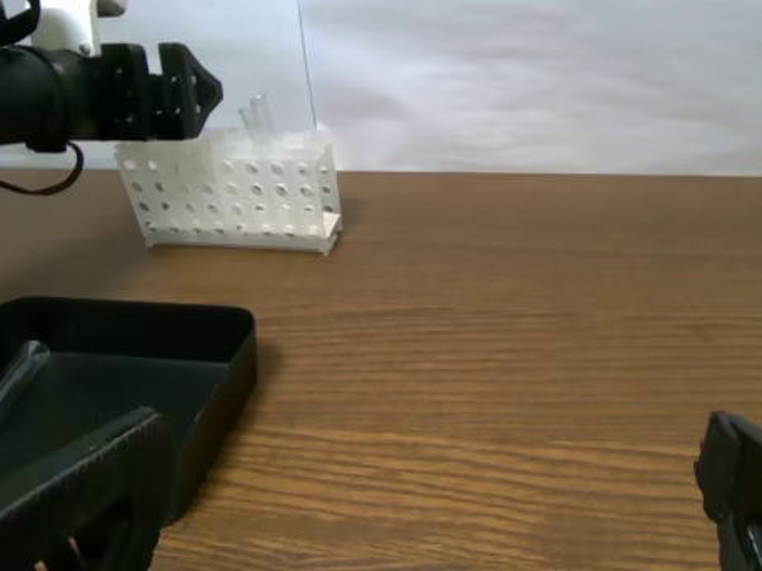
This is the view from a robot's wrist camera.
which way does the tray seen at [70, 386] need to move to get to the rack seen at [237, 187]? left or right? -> Right
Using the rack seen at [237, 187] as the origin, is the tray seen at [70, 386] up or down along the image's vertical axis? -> Down
